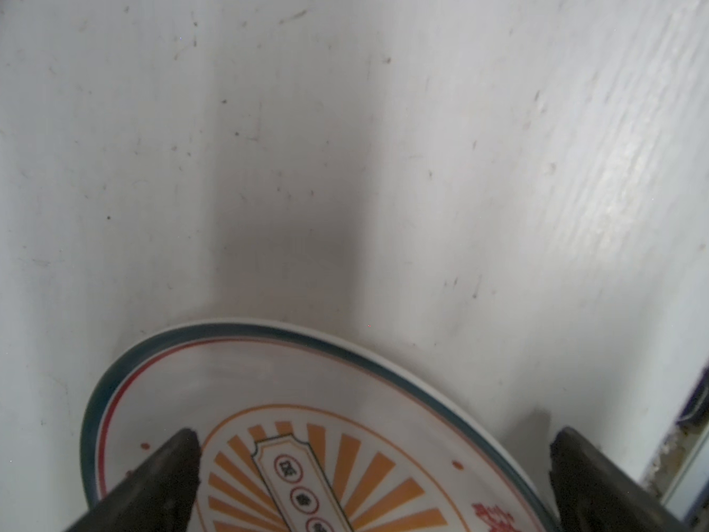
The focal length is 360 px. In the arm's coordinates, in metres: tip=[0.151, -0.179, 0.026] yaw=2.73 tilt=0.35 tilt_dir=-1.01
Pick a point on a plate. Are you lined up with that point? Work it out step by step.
Plate: pixel (351, 472)
Going straight down, the gripper lands at: (382, 410)
Offset right in the picture ≈ -0.011 m
Offset up in the picture ≈ -0.024 m
Picture right, in the arm's axes = (cos(yaw), sin(yaw)) = (cos(2.73), sin(2.73)) = (-0.916, 0.400)
Picture up, in the arm's axes = (-sin(yaw), cos(yaw)) = (-0.400, -0.916)
Move = offset right × picture right + offset up × picture up = -0.011 × (-0.916, 0.400) + (-0.024) × (-0.400, -0.916) = (0.020, 0.018) m
Goal = tip + move = (0.151, -0.179) + (0.020, 0.018) = (0.171, -0.161) m
Length of the move = √(0.020² + 0.018²) = 0.027 m
Lined up (within 0.02 m)? 0.027 ≥ 0.02, so no
